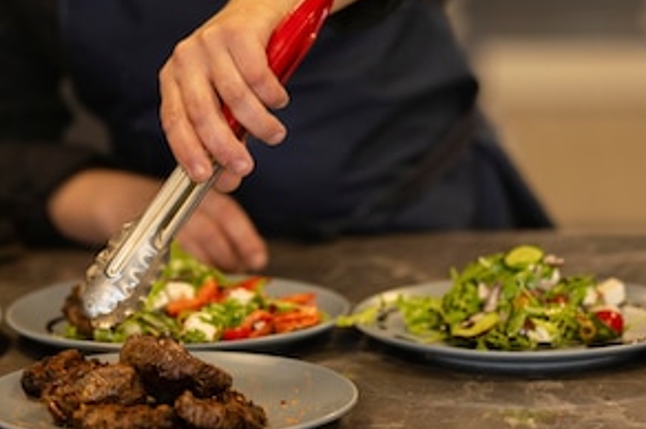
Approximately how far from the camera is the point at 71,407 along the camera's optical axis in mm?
1499

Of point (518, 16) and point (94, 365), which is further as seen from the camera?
point (518, 16)

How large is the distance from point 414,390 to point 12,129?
43.4 inches

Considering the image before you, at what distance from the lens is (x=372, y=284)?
2150mm

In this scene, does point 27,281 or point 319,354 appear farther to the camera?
point 27,281

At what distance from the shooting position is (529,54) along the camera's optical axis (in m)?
6.06

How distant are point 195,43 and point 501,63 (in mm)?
4382

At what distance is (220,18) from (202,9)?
2.42 ft

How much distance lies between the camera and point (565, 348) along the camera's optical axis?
175 cm

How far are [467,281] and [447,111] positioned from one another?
0.82 meters

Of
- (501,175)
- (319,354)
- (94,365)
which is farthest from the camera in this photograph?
(501,175)

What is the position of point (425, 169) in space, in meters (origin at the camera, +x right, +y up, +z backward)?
(0.13, 0.06, -2.55)

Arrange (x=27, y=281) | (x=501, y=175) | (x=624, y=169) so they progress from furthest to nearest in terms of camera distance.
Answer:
(x=624, y=169) → (x=501, y=175) → (x=27, y=281)

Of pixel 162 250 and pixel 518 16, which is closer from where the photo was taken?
pixel 162 250

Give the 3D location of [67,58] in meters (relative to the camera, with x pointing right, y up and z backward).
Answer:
(-0.33, 0.20, -2.55)

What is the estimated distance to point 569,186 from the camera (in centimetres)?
556

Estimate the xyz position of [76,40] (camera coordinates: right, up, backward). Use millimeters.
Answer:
(-311, 219, -2505)

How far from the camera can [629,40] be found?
601cm

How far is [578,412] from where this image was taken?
163cm

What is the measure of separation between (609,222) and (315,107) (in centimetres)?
304

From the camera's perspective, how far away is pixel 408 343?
1762 millimetres

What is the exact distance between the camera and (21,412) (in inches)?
61.6

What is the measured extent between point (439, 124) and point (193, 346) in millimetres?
909
